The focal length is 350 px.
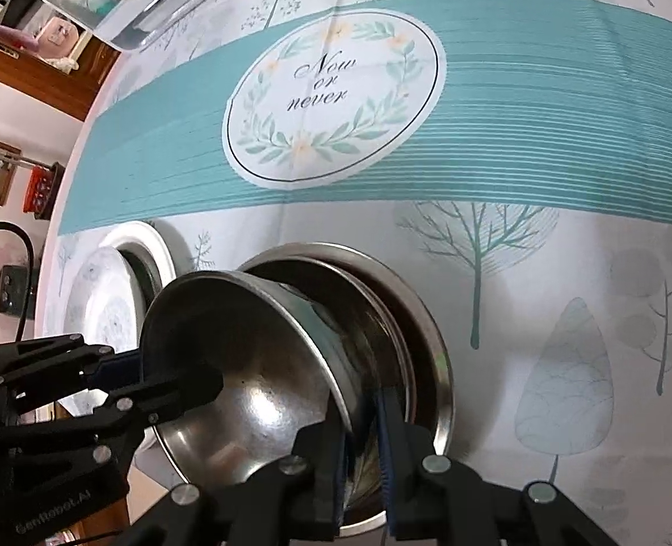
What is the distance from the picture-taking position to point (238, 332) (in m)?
0.148

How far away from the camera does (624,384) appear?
13.1cm

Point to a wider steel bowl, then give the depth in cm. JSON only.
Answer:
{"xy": [416, 324], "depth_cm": 13.2}

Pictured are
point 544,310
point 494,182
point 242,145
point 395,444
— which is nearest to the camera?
point 395,444

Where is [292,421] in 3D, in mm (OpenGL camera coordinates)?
(-20, -65, -142)

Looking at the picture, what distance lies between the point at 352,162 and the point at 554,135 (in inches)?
5.31

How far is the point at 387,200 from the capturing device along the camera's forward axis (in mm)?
210

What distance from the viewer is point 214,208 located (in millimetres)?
272

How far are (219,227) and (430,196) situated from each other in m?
0.163

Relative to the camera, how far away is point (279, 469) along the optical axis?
0.070 meters

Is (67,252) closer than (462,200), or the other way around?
(462,200)

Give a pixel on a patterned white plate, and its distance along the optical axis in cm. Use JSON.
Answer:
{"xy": [104, 302], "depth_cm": 30.2}

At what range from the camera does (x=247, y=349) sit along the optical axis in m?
0.149

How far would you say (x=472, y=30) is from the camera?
21.2cm

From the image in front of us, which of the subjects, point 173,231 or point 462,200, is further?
point 173,231

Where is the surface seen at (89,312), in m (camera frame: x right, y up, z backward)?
(-0.271, -0.035, -0.309)

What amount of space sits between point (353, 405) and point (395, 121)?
192mm

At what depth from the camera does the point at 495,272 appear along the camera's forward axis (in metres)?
0.175

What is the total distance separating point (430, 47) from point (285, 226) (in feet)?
0.589
